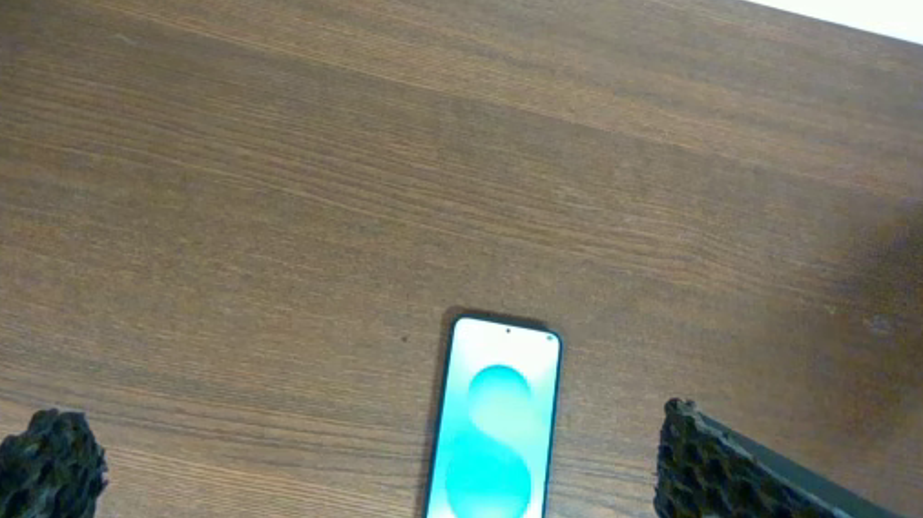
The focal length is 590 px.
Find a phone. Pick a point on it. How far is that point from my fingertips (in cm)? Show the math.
Where the fingertips would meet: pixel (376, 444), depth ≈ 9.5 cm
Phone: pixel (500, 382), depth ≈ 38.6 cm
Ahead = object depth − fingertip depth = 38.6 − 9.5 = 29.1 cm
Right of the fingertips ≈ 7.8 cm
Down from the fingertips ≈ 6.3 cm
Distance = √(ahead² + right² + down²) = √(29.1² + 7.8² + 6.3²) = 30.8 cm
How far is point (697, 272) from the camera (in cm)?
43.1
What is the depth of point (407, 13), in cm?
45.0
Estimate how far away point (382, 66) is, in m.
0.437
